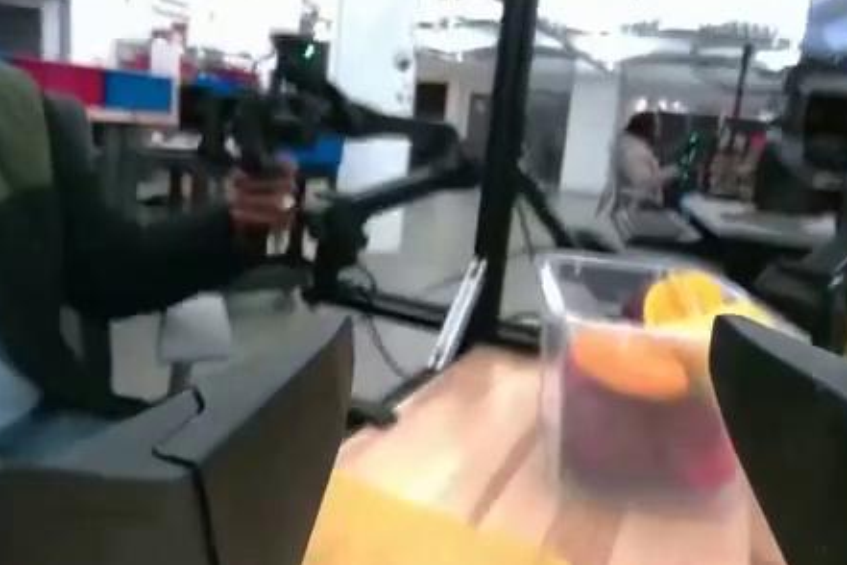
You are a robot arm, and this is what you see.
Q: For pointing straight at the container located at (x=638, y=442), is the needed shift up or down in the camera frame?
(1) down
(2) up
A: 1
Q: How far must I push the gripper forward so the fingertips line up with the container located at (x=638, y=442)?
(1) 26.9cm
(2) 4.5cm
(3) 14.9cm
(4) 8.2cm
A: 1
Q: gripper has to go left to reach the container located at (x=638, y=442)?
(1) No
(2) Yes
A: 1
